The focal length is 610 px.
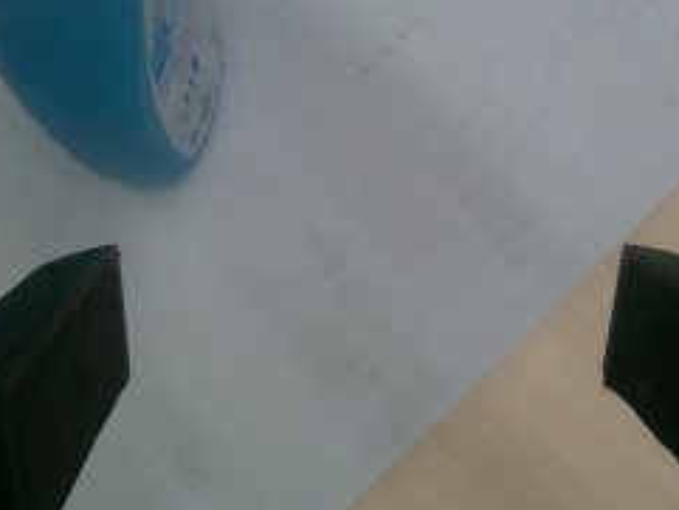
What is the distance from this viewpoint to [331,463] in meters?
0.250

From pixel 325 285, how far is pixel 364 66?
9.5 cm

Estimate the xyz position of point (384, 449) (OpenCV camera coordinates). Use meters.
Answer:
(0.018, 0.078, 0.250)

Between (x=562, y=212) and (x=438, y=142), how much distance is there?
2.29 inches

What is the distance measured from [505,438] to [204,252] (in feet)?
0.473

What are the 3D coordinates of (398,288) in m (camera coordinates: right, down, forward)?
(0.024, 0.014, 0.254)

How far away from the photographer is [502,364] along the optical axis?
0.251m

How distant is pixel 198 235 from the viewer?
0.258 metres

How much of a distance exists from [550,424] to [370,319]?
0.082m

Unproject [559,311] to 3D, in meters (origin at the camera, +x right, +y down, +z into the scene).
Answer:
(0.088, 0.023, 0.252)

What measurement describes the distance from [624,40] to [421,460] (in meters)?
0.193

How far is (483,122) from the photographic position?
258 mm

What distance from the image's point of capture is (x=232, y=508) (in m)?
0.250

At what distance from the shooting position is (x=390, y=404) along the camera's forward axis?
25.0cm

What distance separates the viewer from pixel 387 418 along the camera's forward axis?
25.0 cm

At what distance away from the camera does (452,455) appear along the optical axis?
24.9cm

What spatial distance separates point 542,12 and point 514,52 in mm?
21

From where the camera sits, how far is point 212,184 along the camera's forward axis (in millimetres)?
259
